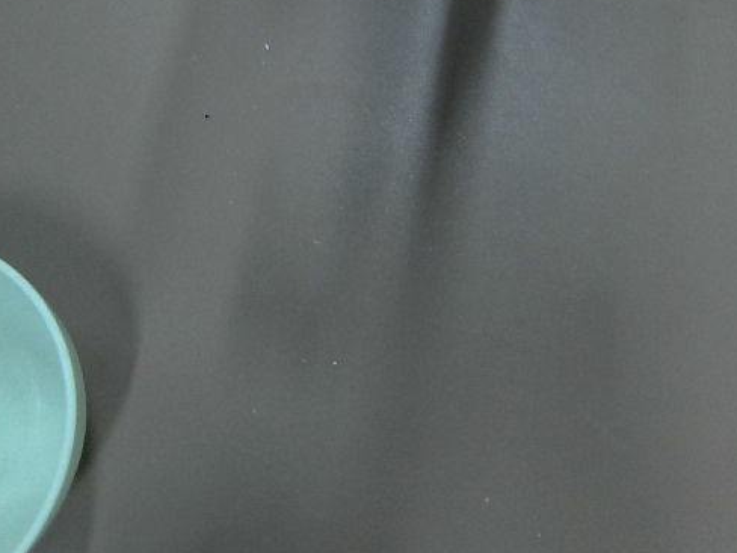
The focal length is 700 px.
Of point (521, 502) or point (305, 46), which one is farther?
point (305, 46)

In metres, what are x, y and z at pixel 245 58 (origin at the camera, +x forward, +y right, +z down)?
(0.322, -0.058, -0.102)

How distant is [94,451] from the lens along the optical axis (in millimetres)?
291

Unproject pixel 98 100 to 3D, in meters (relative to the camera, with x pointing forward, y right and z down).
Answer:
(0.317, -0.124, -0.081)

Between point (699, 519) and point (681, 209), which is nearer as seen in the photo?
point (699, 519)

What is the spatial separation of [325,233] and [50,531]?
16.4cm

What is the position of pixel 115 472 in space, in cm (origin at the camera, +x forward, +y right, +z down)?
(29.0, -10.3, 8.0)

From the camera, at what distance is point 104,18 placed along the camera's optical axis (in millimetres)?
325

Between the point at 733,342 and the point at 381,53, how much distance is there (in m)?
0.203

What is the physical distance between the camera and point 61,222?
30.8cm

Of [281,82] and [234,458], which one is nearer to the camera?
[234,458]

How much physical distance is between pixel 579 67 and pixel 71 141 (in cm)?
23.7

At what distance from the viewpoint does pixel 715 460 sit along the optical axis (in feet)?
0.964

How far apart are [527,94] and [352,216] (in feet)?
0.330

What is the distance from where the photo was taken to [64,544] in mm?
285

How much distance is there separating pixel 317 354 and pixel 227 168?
0.093 metres

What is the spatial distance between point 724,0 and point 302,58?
20.6 cm

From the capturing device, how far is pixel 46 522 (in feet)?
0.772

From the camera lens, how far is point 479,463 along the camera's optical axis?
29.3 centimetres

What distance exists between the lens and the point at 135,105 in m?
0.317

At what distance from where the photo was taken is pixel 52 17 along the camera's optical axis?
0.324 meters
